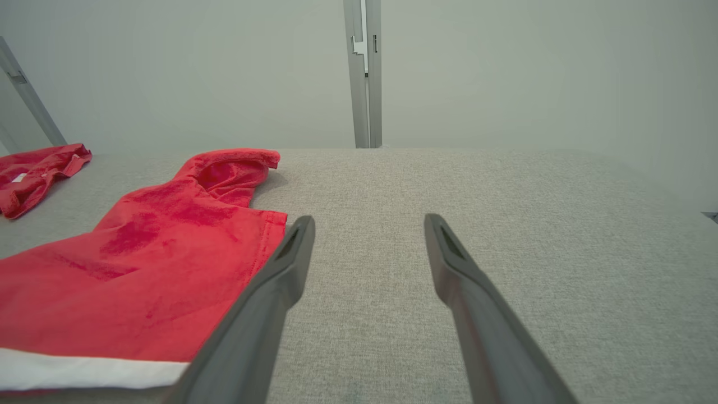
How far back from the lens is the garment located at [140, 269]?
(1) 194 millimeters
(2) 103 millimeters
1
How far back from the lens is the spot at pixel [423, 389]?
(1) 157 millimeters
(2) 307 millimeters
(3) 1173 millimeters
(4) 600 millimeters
1
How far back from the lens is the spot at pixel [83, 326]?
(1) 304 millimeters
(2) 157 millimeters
2
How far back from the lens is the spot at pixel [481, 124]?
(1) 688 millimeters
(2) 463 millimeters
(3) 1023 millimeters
1
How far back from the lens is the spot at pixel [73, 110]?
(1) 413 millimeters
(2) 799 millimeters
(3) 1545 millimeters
2
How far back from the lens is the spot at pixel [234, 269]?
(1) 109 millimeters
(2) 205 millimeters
2
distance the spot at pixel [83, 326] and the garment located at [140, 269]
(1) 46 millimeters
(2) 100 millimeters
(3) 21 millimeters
1
